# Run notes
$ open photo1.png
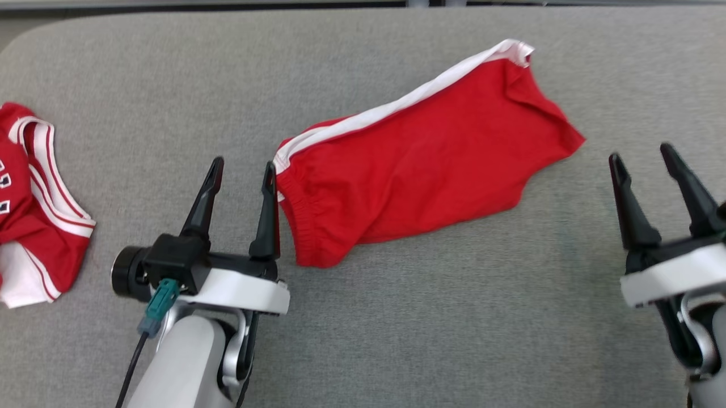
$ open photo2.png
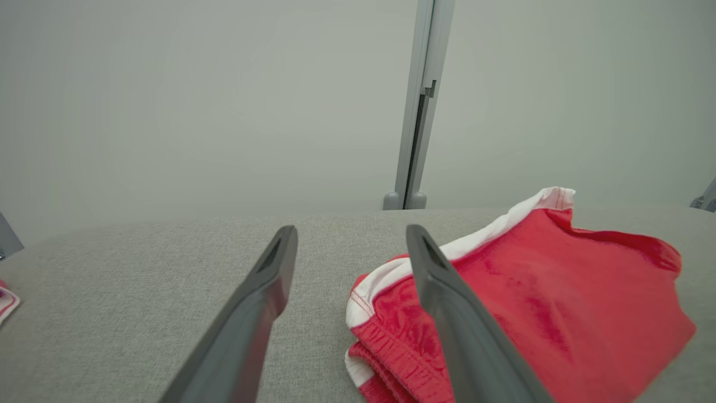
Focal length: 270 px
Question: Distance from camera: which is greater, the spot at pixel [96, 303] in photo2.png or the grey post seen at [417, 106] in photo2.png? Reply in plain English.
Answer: the grey post seen at [417, 106] in photo2.png

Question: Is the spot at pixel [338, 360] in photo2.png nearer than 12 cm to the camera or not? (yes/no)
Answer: No.

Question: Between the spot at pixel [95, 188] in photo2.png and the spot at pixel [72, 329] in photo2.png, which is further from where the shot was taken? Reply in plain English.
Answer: the spot at pixel [95, 188] in photo2.png

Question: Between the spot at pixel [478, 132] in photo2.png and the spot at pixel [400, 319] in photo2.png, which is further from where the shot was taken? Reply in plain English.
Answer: The spot at pixel [478, 132] in photo2.png is the more distant one.

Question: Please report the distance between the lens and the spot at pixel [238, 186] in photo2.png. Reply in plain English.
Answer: The spot at pixel [238, 186] in photo2.png sits about 64.7 cm away.

